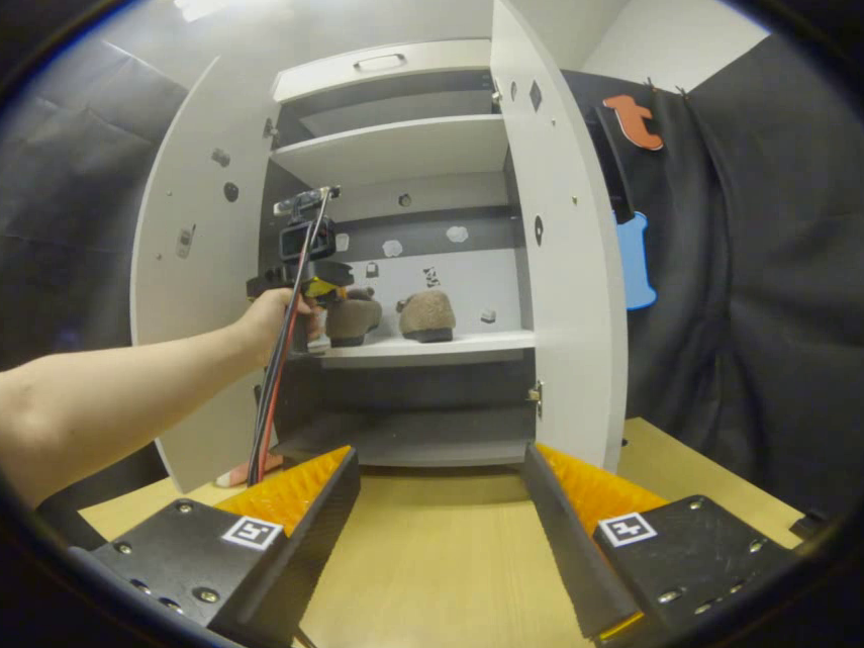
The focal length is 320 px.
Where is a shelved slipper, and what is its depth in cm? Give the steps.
Pixel: (427, 320)
Opposite edges: (399, 322), (453, 312)
Size in pixels = sqrt((453 - 399)^2 + (322 - 312)^2) = 55 px
True size: about 9.0 cm
Distance from the camera = focal length * true size / size in pixels = 320 * 9.0 / 55 = 52.4 cm
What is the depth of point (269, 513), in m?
0.074
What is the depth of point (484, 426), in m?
0.536
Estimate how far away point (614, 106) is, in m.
0.728
